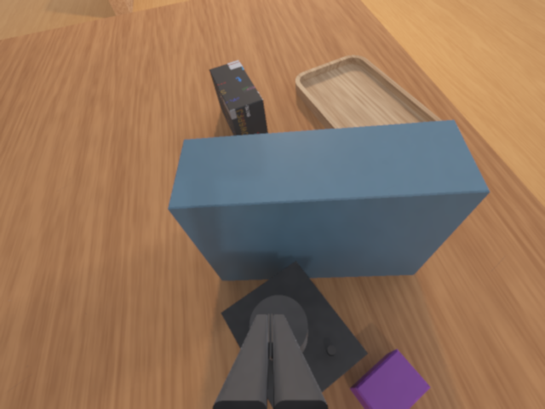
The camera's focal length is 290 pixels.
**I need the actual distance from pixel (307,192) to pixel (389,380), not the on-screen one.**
14.0 cm

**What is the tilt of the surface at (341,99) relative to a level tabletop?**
0°

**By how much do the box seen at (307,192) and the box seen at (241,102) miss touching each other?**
11.1 cm

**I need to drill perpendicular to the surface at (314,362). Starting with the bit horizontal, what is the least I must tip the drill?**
90°

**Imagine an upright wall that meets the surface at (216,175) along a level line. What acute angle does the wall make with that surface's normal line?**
0°

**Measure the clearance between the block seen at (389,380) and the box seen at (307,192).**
6.2 cm

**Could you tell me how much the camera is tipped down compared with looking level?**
57°

